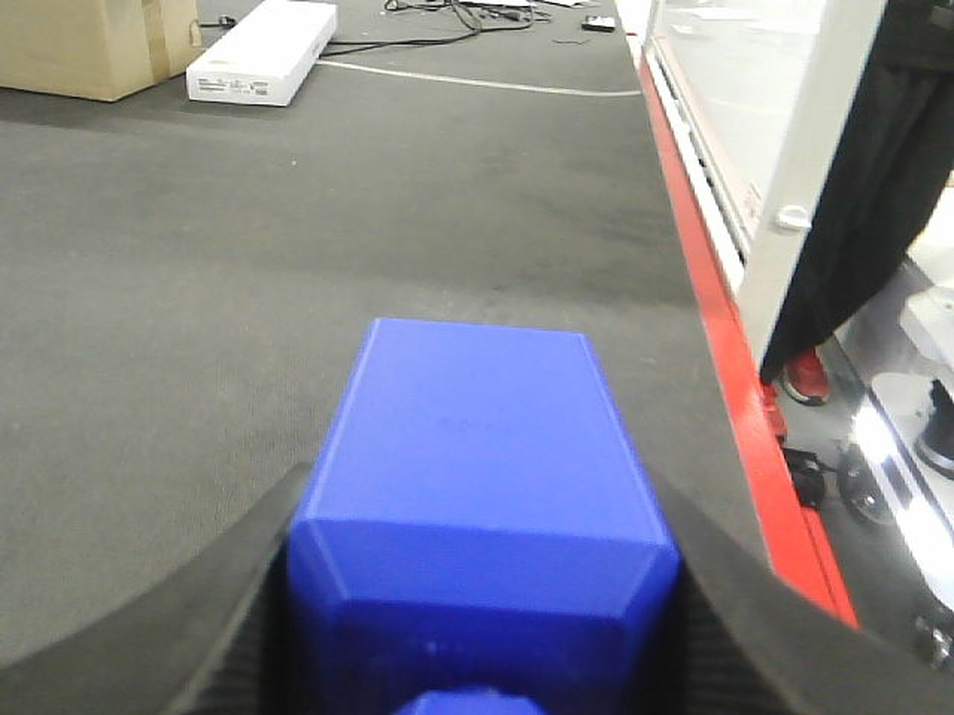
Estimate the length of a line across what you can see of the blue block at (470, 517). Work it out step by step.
Real size ≈ 4.5 cm
Edge pixels: (294, 517), (661, 517)
Apparent size = 661 - 294 = 367 px
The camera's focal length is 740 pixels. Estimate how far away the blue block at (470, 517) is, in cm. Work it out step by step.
Depth = focal length × real size / apparent size = 740 × 4.5 / 367 = 9.1 cm
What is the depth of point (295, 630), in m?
0.09
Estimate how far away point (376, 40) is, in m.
1.50
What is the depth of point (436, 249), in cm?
72.3
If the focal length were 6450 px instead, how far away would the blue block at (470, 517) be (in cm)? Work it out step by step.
Depth = focal length × real size / apparent size = 6450 × 4.5 / 367 = 79.1 cm
